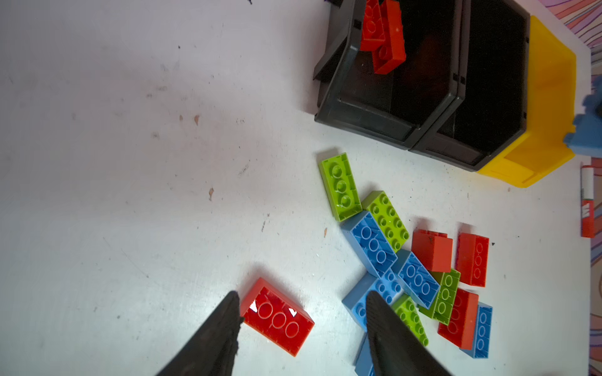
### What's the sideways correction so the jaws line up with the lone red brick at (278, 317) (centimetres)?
Left by 2.0 centimeters.

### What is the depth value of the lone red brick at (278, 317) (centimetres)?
19.0 centimeters.

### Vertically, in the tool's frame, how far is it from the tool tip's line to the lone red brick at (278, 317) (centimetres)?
Down by 9.7 centimeters.

